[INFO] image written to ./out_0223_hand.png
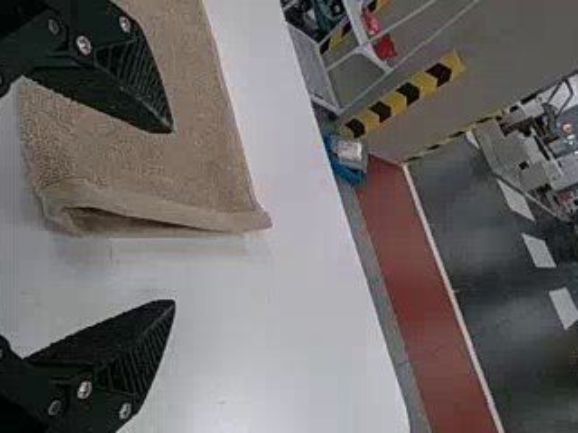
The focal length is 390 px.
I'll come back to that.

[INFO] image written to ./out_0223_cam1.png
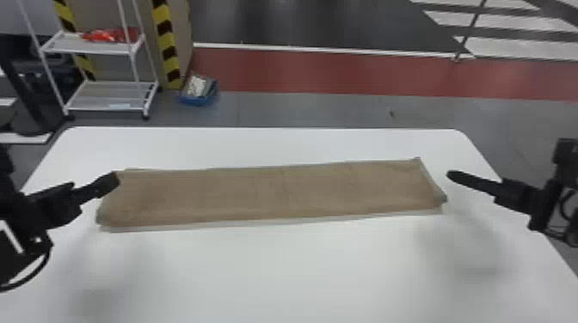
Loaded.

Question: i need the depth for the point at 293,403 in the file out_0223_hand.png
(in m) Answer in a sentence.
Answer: The camera is 0.29m from the point at 293,403 in the file out_0223_hand.png.

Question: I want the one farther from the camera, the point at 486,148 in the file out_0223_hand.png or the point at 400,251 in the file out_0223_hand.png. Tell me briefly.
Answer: Farther: the point at 486,148 in the file out_0223_hand.png

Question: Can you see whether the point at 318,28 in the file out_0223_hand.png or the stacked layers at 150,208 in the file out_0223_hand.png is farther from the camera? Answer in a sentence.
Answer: It's the point at 318,28 in the file out_0223_hand.png.

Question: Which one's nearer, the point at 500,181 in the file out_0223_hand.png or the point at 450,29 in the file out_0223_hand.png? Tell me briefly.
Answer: Going with the point at 450,29 in the file out_0223_hand.png.

